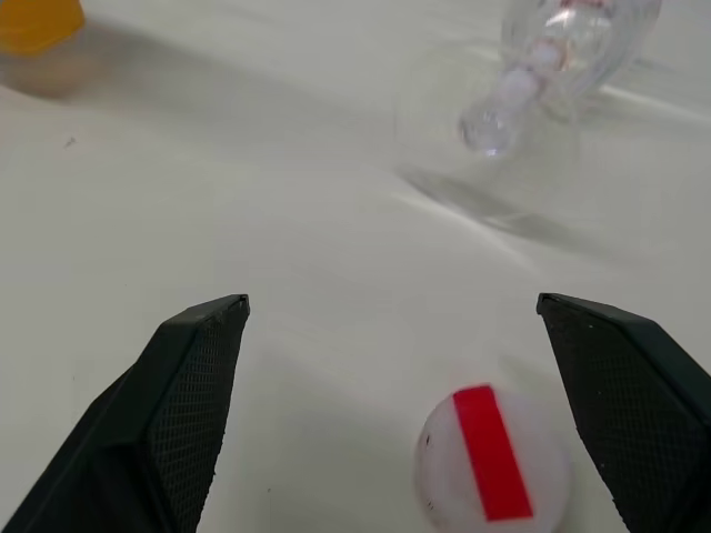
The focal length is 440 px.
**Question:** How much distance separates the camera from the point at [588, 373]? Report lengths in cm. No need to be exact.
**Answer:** 8

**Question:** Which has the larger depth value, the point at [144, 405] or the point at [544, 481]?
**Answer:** point at [544, 481]

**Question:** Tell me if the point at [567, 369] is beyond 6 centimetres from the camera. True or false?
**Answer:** true

